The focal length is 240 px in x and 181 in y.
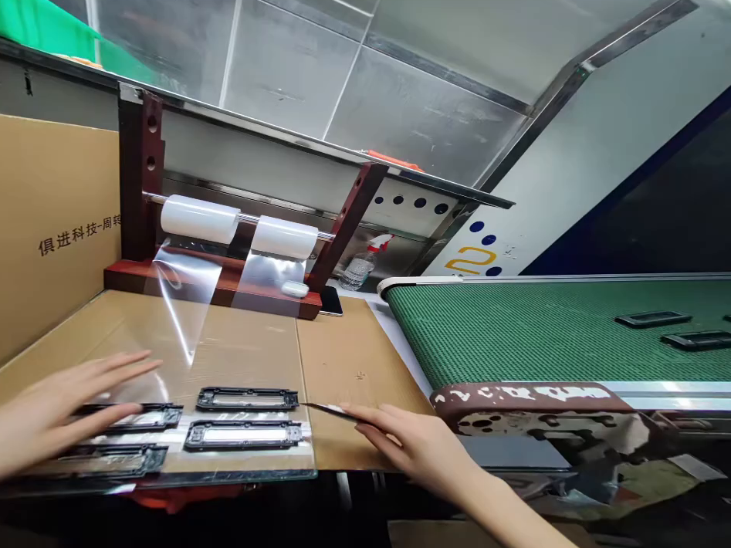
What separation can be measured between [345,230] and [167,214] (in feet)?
1.004

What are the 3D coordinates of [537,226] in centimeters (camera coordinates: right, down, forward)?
(50.5, -19.1, 86.2)

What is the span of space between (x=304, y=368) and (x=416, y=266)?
54.9cm

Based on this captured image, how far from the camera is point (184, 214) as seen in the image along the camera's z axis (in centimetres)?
33.5

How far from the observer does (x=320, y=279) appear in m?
0.494

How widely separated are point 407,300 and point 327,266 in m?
0.223

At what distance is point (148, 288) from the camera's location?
32.2cm

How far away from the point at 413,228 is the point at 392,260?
140mm

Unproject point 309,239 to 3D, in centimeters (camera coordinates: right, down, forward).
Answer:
(-10.4, -8.4, 43.1)

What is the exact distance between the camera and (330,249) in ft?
1.513

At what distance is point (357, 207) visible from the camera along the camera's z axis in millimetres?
423

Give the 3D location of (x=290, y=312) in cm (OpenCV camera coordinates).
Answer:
(-14.1, 9.7, 43.4)

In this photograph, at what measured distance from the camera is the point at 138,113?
248mm

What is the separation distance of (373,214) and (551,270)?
74.1 centimetres

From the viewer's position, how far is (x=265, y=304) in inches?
16.79

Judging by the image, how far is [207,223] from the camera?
359 mm

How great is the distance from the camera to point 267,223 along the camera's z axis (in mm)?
399

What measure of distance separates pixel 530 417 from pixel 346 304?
1.301ft
